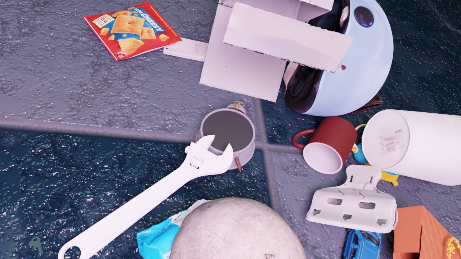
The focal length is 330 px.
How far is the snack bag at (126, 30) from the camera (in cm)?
65.3
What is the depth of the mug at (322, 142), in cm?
61.7
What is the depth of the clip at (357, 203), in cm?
53.3
